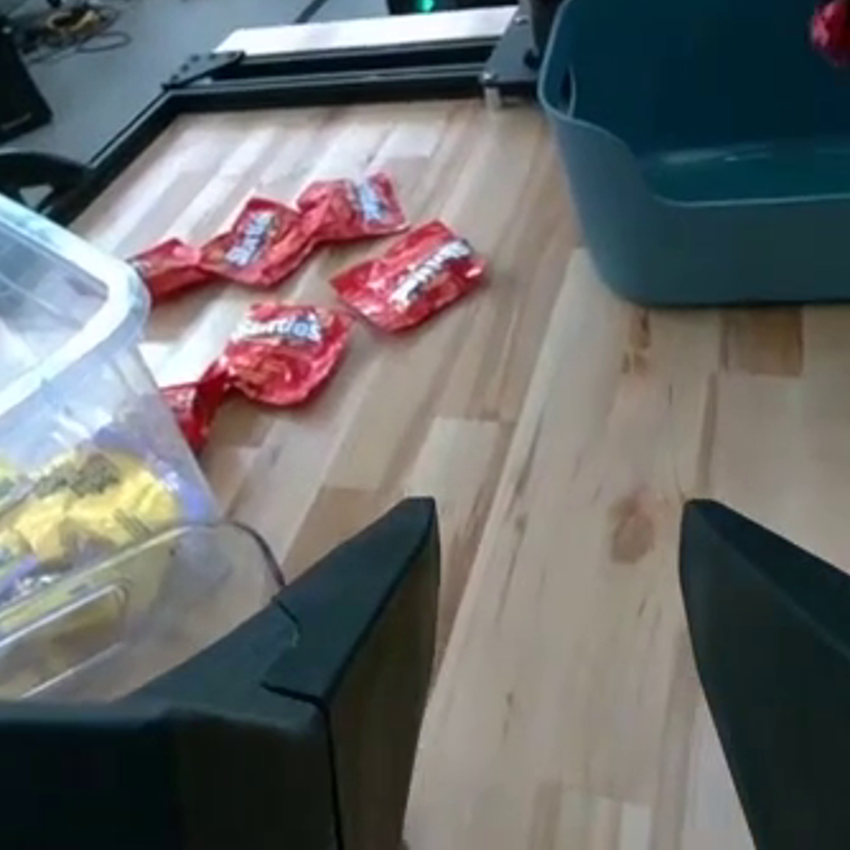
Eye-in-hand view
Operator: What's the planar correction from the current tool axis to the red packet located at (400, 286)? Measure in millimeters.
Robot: left by 67 / down by 49
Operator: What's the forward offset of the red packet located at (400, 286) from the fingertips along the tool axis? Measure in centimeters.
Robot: 38.6
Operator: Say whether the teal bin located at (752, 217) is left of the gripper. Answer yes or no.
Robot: no
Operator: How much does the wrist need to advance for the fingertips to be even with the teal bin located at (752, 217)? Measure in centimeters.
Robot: 29.0
